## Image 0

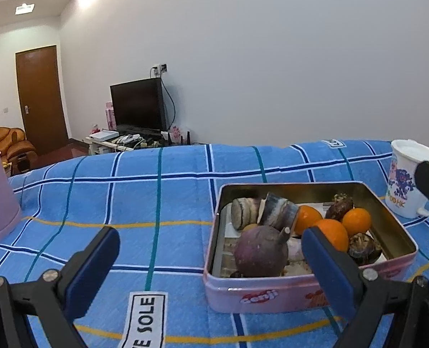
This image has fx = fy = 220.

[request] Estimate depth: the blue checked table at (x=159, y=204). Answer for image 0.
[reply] About 30.3 cm.
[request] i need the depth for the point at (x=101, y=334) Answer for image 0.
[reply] Looks like 13.1 cm.
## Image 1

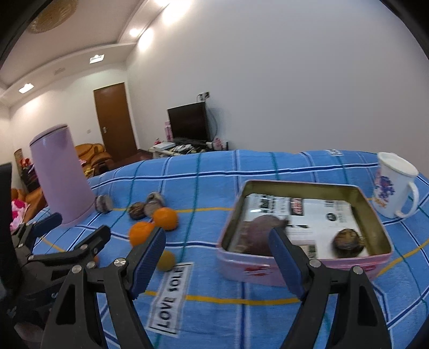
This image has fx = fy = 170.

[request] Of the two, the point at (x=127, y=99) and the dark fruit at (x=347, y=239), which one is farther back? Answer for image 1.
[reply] The point at (x=127, y=99) is the farther one.
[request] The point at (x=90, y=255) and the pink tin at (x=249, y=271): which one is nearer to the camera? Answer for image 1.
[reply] The point at (x=90, y=255) is closer.
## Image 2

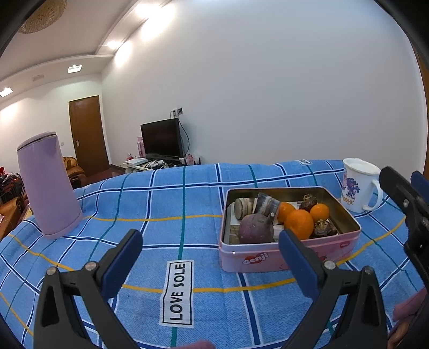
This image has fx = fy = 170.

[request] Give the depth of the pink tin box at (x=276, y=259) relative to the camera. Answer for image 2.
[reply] Somewhere near 16.7 cm.
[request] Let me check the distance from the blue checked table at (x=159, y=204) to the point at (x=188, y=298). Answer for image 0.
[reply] Looks like 15.6 cm.
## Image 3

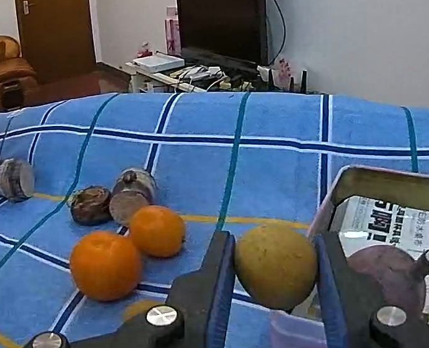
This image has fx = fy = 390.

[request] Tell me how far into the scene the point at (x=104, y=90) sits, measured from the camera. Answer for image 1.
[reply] Maybe 301.6 cm.
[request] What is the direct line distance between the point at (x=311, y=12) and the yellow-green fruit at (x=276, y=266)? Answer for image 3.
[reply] That's roughly 166.7 cm.
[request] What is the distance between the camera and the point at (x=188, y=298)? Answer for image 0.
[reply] The camera is 17.5 cm from the point at (x=188, y=298).
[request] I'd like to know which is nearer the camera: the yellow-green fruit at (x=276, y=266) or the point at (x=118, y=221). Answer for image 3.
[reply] The yellow-green fruit at (x=276, y=266) is nearer the lens.
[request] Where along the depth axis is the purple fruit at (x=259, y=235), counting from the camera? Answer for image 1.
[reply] Approximately 16.5 cm.
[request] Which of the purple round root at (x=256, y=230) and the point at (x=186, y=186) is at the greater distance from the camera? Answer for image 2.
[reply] The point at (x=186, y=186) is more distant.
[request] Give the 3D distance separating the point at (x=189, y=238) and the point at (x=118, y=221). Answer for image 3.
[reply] Roughly 6.3 cm.
